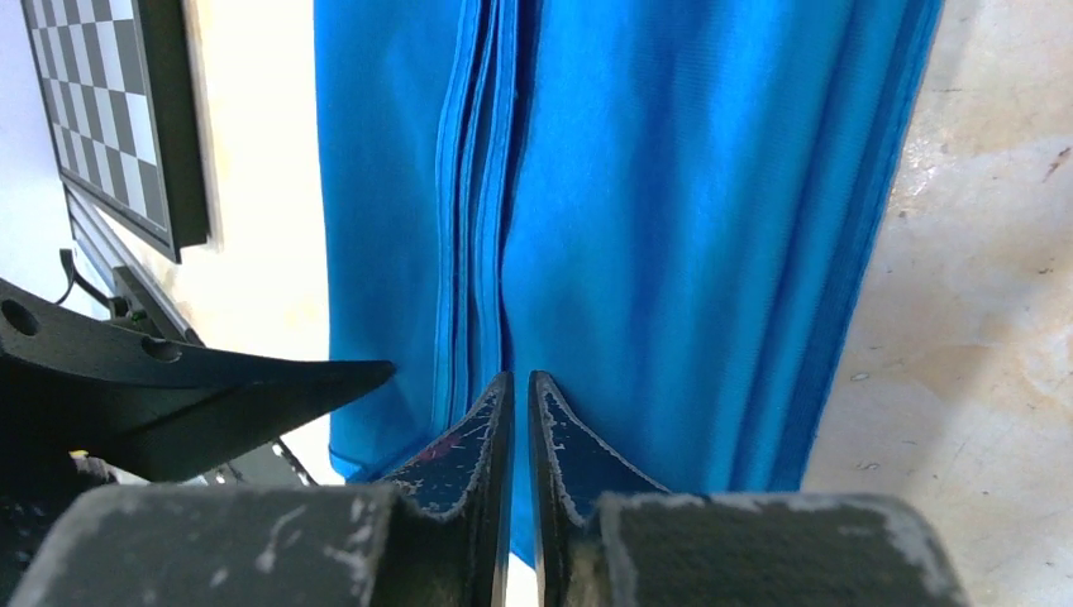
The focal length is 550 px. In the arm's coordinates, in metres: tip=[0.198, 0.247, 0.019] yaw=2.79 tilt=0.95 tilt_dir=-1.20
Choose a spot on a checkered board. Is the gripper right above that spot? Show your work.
Checkered board: pixel (84, 30)
Spot straight below the gripper: (530, 379)
Error right in the image ≈ -0.350 m
Error up in the image ≈ 0.146 m
Image right, in the arm's axes = (cos(yaw), sin(yaw)) = (cos(2.79), sin(2.79)) = (-0.939, 0.344)
Image up, in the arm's axes = (-sin(yaw), cos(yaw)) = (-0.344, -0.939)
Move = error right × image right + error up × image up = -0.350 × (-0.939, 0.344) + 0.146 × (-0.344, -0.939) = (0.278, -0.257) m
Target = tip + move = (0.198, 0.247) + (0.278, -0.257) = (0.476, -0.010) m
Distance to move = √(0.278² + (-0.257)²) = 0.379 m
Lined up (within 0.02 m)? 0.379 ≥ 0.02, so no
